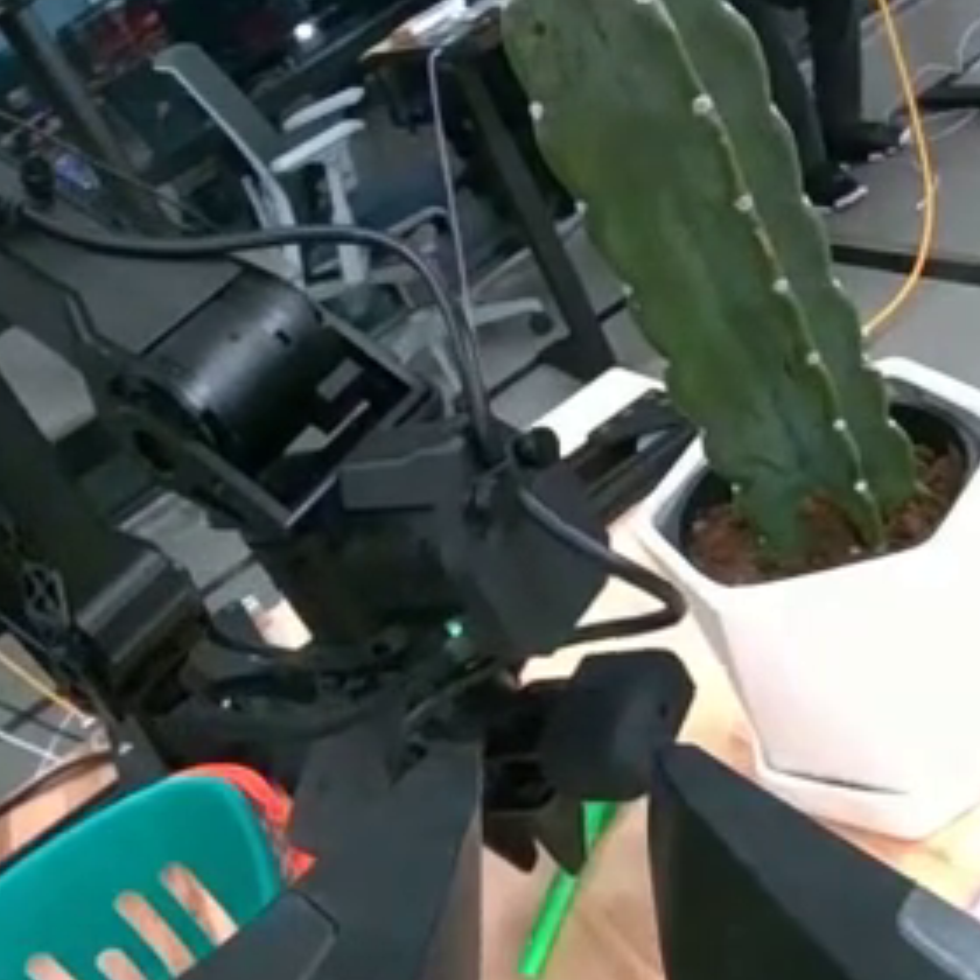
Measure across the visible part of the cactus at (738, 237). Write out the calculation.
True size ≈ 6.1 cm
Opposite edges: (627, 280), (814, 209)
Size in the image = √((814 − 627)² + (280 − 209)²) = 200 px
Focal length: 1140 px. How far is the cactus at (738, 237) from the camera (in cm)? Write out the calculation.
Distance = focal length × true size ÷ size in the image = 1140 × 6.1 ÷ 200 = 34.8 cm
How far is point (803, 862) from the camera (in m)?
0.079
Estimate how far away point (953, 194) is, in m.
2.787
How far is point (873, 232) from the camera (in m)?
2.826
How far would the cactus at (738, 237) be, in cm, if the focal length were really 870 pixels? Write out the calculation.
Distance = focal length × true size ÷ size in the image = 870 × 6.1 ÷ 200 = 26.5 cm
